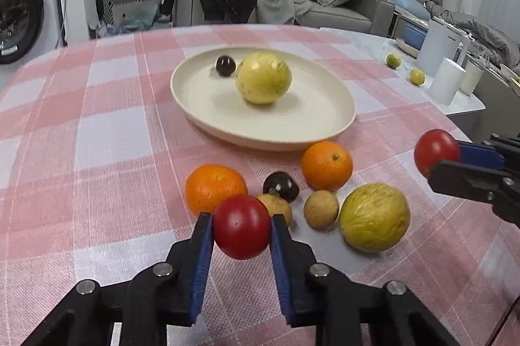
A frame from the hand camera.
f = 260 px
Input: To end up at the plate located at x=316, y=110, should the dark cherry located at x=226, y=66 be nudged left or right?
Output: right
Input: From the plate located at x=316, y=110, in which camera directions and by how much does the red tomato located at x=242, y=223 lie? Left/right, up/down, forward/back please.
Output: 0.083 m left; 0.079 m down; 0.167 m back
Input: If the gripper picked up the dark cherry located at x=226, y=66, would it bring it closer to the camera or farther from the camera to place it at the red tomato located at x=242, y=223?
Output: closer
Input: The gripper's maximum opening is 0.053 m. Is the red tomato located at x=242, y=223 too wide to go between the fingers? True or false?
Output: false
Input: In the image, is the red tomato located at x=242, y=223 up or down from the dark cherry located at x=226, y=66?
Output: down
